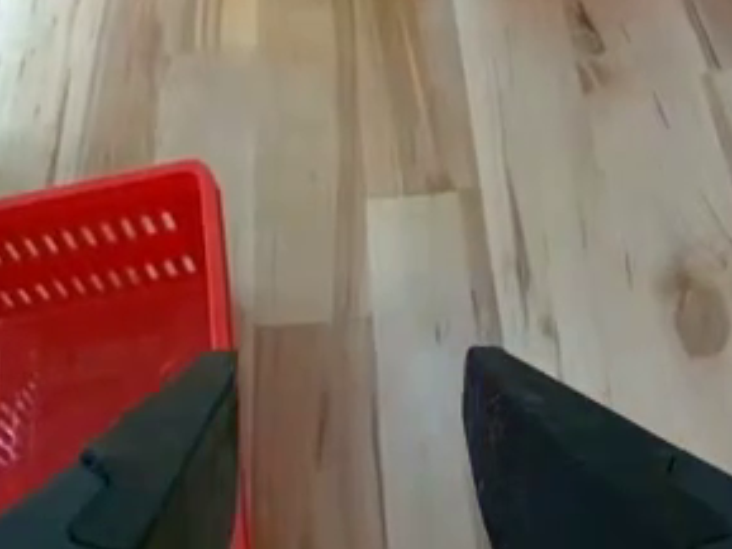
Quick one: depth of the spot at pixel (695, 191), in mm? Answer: 302 mm, roughly.
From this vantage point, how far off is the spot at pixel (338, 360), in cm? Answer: The camera is 28.6 cm from the spot at pixel (338, 360).
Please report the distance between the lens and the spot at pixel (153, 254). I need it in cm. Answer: About 28.4 cm.
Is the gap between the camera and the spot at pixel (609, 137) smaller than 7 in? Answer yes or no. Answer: no
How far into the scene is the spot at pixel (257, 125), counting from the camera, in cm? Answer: Roughly 33.6 cm.
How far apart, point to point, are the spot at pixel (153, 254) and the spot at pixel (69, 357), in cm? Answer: The distance is about 5.1 cm.
